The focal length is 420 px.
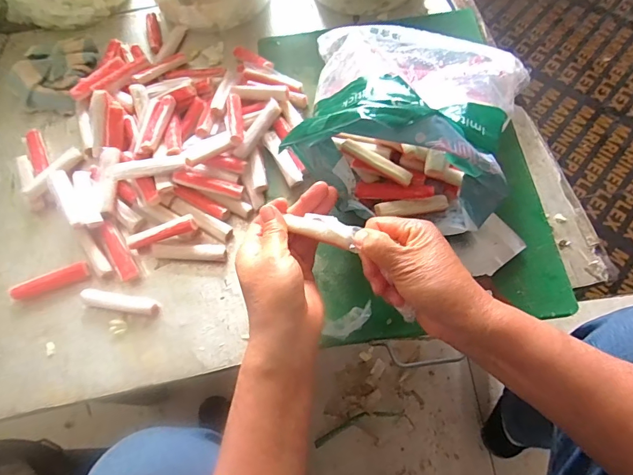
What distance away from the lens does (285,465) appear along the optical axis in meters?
0.32

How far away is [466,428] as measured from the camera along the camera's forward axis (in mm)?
768

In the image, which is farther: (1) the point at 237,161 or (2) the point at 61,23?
(2) the point at 61,23

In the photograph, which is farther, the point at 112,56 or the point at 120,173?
the point at 112,56

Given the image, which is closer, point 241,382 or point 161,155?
point 241,382

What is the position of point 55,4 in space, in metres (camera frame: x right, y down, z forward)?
(-0.386, -0.346, 0.633)

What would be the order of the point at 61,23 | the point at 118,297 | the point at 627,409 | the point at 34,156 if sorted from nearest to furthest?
1. the point at 627,409
2. the point at 118,297
3. the point at 34,156
4. the point at 61,23

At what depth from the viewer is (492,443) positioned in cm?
74.8

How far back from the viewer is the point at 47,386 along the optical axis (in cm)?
46.5

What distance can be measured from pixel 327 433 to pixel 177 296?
0.45 metres

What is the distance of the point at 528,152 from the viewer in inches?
20.67

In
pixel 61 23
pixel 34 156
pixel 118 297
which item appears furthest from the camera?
pixel 61 23

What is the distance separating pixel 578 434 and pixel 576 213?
0.881 ft

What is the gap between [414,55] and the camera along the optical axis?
1.666ft

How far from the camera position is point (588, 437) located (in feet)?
1.02

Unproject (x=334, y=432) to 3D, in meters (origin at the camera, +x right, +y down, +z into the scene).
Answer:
(0.035, 0.367, 0.781)

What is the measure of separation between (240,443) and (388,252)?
183 millimetres

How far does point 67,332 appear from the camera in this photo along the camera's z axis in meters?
0.49

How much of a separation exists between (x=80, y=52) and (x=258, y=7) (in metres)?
0.27

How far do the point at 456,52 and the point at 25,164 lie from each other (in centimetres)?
58.2

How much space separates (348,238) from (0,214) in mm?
482

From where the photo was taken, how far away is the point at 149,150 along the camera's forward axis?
53.7 centimetres

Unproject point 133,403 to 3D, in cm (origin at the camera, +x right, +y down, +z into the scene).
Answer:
(-35.6, 32.3, 82.6)
